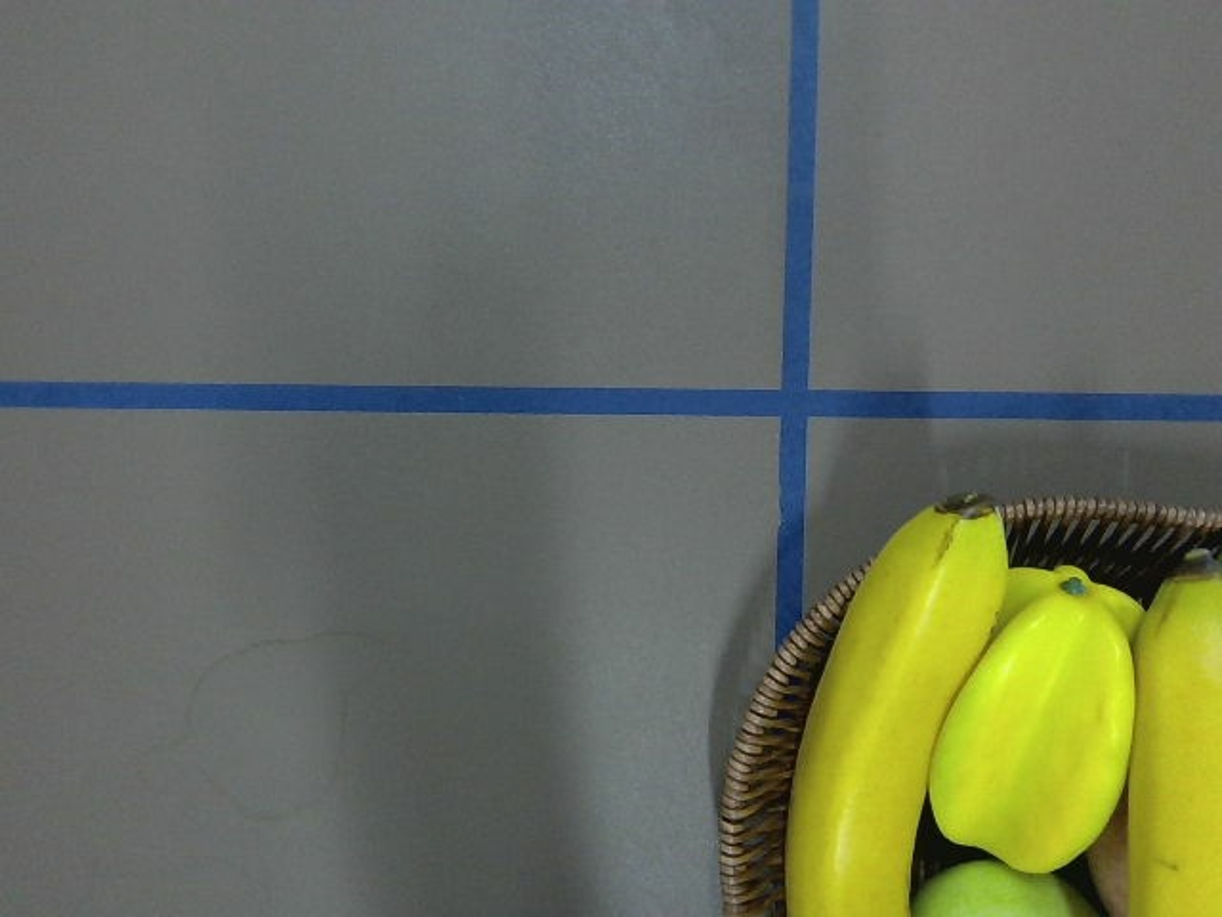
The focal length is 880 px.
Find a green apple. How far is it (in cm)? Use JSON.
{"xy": [982, 887], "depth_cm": 28.9}
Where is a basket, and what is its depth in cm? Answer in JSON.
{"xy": [1127, 545], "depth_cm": 29.9}
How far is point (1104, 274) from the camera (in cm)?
32.7
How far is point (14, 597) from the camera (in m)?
0.340
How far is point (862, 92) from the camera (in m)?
0.327
